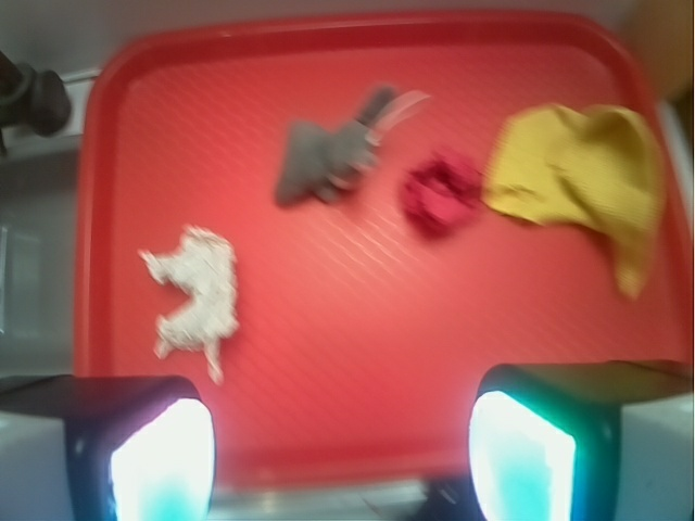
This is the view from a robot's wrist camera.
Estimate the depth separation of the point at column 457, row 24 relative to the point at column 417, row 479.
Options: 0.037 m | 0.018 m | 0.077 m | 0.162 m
0.037 m

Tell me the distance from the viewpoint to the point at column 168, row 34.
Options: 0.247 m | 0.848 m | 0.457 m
0.247 m

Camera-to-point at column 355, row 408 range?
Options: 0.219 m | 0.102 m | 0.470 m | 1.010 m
0.219 m

